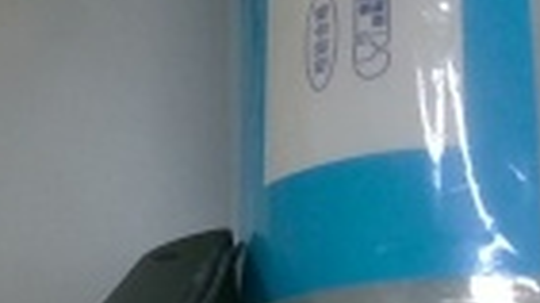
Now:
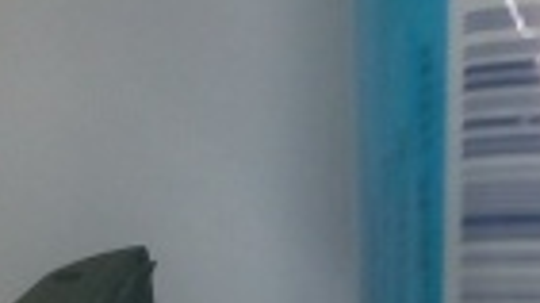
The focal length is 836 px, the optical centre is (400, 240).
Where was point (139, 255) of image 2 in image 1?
on the gripper
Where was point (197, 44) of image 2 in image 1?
out of view
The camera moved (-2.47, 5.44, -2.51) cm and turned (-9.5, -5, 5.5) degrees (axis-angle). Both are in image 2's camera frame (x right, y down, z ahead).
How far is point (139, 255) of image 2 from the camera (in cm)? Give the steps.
In image 1: it moves with the camera, so can't triangulate
Depth ~ 9.5 cm
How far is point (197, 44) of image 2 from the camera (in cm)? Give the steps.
In image 1: out of view, so can't triangulate
Depth ~ 15.6 cm
